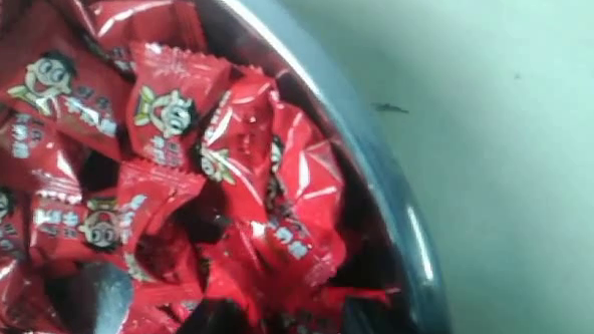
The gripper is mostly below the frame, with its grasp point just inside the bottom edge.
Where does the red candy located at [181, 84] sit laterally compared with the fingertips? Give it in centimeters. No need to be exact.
left by 3 cm
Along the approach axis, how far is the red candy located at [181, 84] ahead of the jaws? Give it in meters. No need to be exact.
roughly 0.03 m
